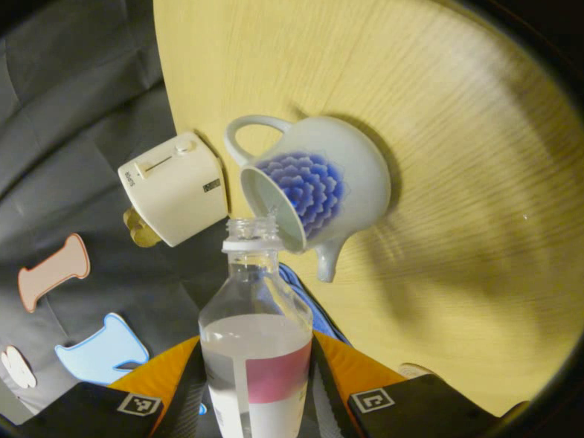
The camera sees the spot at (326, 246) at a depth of 12cm.
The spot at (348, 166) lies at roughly 10cm from the camera.
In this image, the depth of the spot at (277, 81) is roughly 13cm.
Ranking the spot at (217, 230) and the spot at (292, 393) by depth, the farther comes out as the spot at (217, 230).
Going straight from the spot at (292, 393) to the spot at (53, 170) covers 72cm.
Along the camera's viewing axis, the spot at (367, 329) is 25cm out.
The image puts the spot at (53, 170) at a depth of 37cm.
